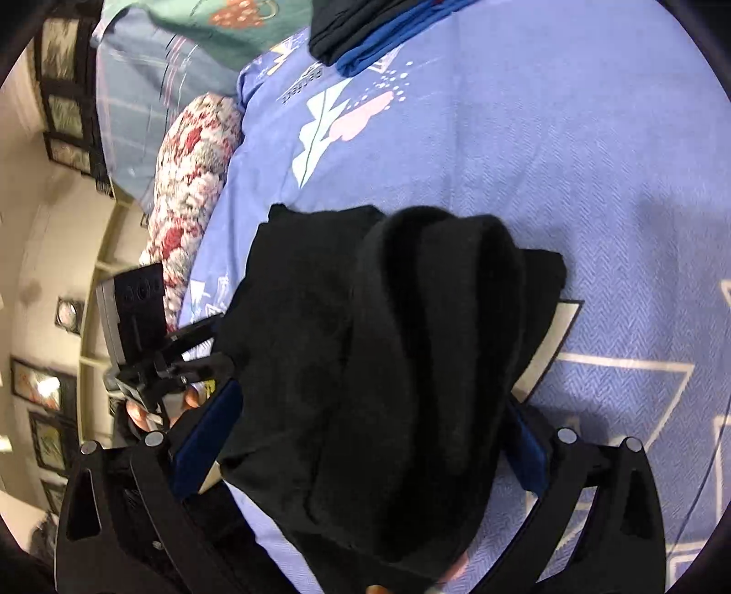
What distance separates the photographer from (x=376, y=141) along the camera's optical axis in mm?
214

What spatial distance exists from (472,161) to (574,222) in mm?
72

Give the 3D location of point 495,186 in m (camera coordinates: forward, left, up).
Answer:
(0.129, -0.071, 0.059)

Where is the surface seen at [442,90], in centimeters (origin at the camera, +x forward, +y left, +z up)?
(16.7, -6.3, 16.0)

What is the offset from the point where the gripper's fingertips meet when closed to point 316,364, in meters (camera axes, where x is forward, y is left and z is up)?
(0.039, 0.029, -0.004)

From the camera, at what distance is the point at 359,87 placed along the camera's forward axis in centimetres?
25.4

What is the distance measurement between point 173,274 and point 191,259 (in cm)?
5.6

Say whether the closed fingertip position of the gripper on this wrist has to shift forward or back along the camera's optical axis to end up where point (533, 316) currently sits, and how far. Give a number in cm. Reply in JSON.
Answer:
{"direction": "back", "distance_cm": 3.1}

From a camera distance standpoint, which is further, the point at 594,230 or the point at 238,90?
the point at 238,90

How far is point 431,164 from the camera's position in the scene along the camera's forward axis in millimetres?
165

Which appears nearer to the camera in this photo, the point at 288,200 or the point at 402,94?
the point at 402,94

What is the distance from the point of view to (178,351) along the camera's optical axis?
0.730ft

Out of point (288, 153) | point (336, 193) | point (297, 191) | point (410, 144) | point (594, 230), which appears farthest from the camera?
point (288, 153)

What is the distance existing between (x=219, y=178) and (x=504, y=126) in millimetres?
658

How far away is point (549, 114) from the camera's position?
0.106 m

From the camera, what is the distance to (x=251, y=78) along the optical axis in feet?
1.652

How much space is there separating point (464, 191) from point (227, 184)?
54.5 cm

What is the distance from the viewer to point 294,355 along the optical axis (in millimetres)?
181

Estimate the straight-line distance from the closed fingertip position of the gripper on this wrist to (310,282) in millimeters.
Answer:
90

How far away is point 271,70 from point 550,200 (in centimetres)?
66.3

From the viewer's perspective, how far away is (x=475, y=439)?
0.267ft

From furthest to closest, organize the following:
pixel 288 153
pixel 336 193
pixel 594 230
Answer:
pixel 288 153, pixel 336 193, pixel 594 230

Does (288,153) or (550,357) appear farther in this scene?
(288,153)

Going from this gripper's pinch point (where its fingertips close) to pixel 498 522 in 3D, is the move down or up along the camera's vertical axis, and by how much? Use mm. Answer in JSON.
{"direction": "down", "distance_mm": 60}

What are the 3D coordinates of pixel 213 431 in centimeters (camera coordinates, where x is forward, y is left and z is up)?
(8.6, 5.5, -4.9)

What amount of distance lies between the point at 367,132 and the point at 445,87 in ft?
0.282

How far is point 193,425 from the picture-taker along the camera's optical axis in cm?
7.7
